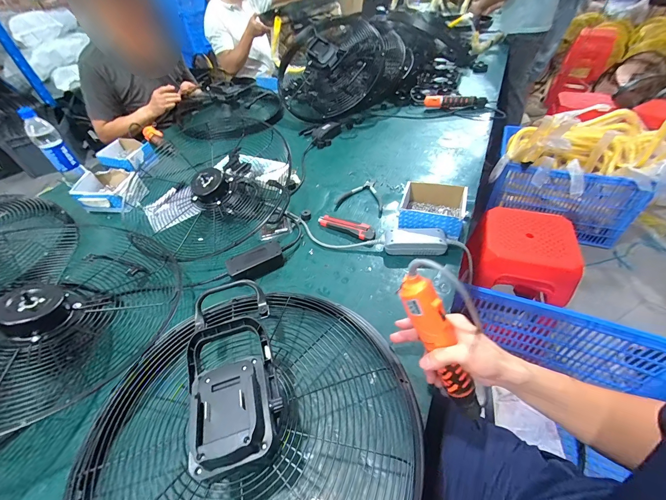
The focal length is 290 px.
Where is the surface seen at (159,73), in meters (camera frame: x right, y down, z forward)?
(-0.734, -0.749, 1.236)

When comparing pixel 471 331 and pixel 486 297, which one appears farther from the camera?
pixel 486 297

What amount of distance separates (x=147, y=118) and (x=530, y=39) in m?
1.895

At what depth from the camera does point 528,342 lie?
3.257 ft

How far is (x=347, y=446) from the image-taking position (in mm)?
394

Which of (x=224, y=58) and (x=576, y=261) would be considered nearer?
(x=576, y=261)

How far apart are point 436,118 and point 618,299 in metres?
1.139

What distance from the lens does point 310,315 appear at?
53.1cm

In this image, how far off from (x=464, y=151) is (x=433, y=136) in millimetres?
141

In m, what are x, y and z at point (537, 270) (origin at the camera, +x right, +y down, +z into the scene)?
(0.611, 0.061, 0.872)

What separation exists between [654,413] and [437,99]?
1065mm

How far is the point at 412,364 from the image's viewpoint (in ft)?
1.505

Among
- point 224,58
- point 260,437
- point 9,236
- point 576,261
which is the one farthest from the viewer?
point 224,58

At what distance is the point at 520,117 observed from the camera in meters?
2.286

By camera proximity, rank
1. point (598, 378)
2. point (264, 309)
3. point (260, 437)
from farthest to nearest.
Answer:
point (598, 378)
point (264, 309)
point (260, 437)

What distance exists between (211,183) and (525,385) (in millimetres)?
733

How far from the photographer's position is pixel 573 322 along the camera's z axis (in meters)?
0.847

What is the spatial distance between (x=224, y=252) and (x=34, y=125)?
628 millimetres

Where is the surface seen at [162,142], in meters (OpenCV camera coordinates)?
(-0.601, -0.378, 1.026)

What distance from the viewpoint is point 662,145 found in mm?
1158

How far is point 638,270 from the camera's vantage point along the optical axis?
1.297 meters

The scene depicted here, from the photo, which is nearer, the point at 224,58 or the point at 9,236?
the point at 9,236

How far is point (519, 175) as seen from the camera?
136.4 centimetres
